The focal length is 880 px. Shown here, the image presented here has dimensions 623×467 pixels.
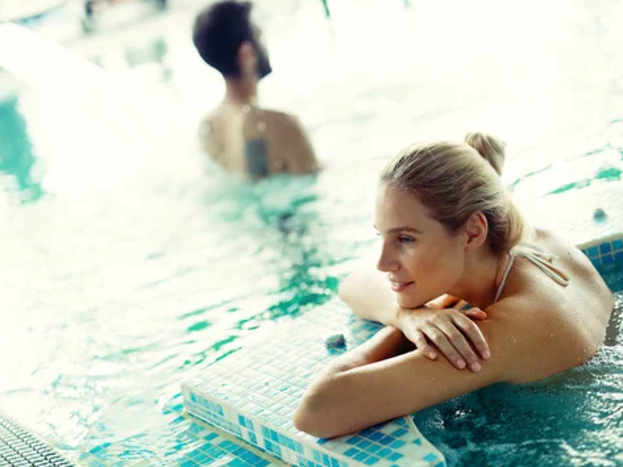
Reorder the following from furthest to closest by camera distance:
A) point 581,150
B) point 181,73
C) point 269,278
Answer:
point 181,73 → point 581,150 → point 269,278

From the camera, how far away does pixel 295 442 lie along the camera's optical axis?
281cm

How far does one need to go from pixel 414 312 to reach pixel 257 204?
11.0 feet

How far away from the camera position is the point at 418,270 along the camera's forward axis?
2.80m

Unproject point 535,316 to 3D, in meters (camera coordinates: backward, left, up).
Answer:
(-2.72, -0.70, -0.26)

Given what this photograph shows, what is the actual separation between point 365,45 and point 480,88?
3666mm

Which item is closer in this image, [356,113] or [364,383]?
[364,383]

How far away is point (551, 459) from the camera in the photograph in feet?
8.30

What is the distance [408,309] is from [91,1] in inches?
832

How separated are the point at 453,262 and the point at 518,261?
255 mm

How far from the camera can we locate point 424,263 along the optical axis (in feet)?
9.14

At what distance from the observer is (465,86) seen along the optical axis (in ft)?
29.0

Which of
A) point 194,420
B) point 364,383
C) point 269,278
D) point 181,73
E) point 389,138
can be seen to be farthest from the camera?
point 181,73

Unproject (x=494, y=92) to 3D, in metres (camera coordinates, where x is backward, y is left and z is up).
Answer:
(-8.43, -1.76, 1.36)

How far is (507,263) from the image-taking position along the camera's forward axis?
2.91 m

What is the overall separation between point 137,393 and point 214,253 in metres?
1.95

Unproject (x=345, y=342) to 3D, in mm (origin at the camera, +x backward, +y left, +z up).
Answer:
(-3462, -136, -433)

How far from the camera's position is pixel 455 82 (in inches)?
357

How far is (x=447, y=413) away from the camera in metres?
2.89

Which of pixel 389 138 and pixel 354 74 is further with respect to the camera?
pixel 354 74

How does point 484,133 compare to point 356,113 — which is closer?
point 484,133

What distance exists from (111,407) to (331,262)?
1754mm

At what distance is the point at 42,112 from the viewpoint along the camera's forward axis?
43.1 feet
